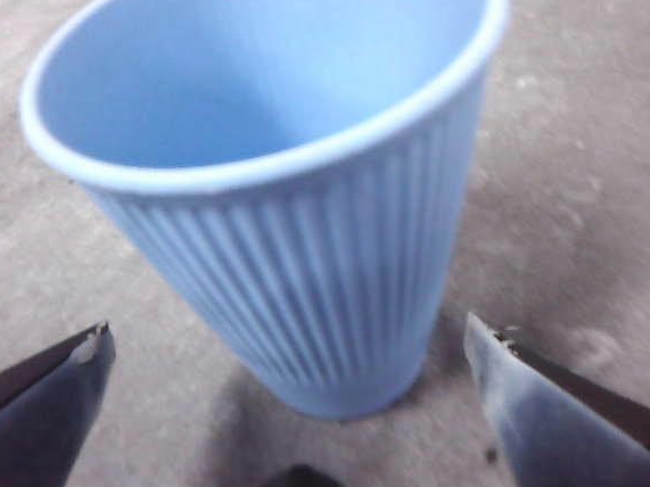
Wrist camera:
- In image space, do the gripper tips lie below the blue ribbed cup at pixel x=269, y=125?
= yes
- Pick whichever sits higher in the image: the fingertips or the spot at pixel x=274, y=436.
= the fingertips
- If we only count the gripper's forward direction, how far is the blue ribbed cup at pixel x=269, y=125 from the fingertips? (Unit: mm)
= 30
